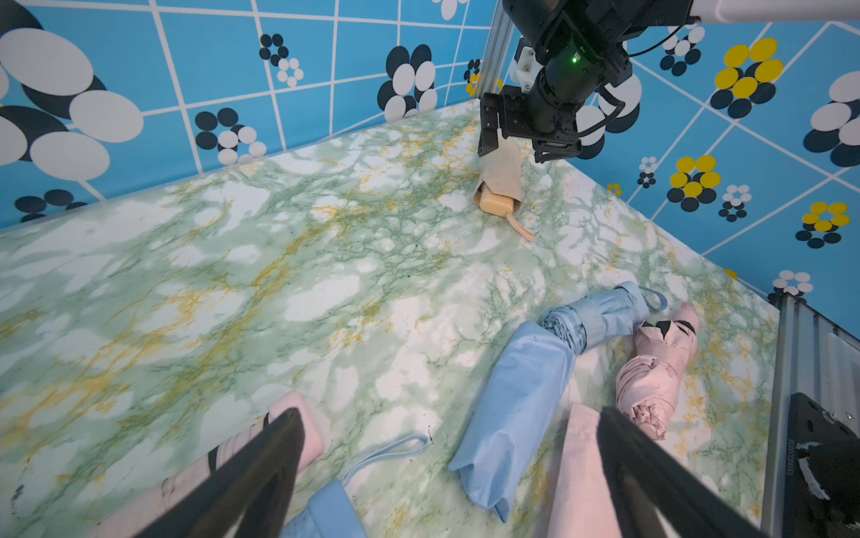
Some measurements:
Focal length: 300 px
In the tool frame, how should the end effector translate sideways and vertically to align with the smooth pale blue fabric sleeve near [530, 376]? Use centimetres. Right 8.4 centimetres; down 14.7 centimetres.
